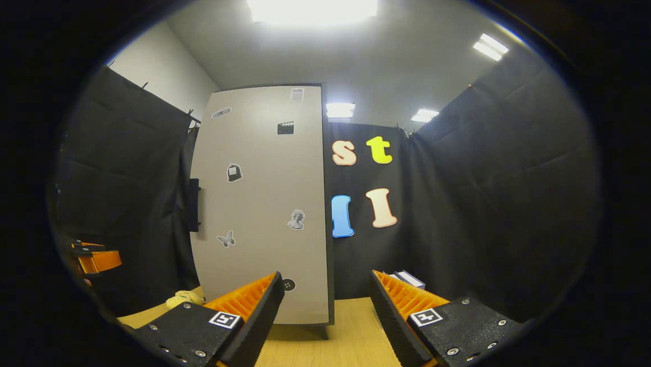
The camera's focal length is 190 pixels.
Input: Distance from camera: which is greater, the surface at (x=349, y=126) or the surface at (x=425, y=251)?
Output: The surface at (x=349, y=126).
Input: Say the depth of the surface at (x=349, y=63).
Output: Roughly 184.5 cm.
Input: Do you think the surface at (x=427, y=272) or the surface at (x=376, y=220) is closer to the camera?
Output: The surface at (x=427, y=272).
Input: Tell me the distance from the viewpoint to the surface at (x=396, y=239).
Output: Roughly 102.5 cm.
Input: Where along the depth axis is the surface at (x=444, y=159), counting from the camera?
Output: Roughly 90.6 cm.
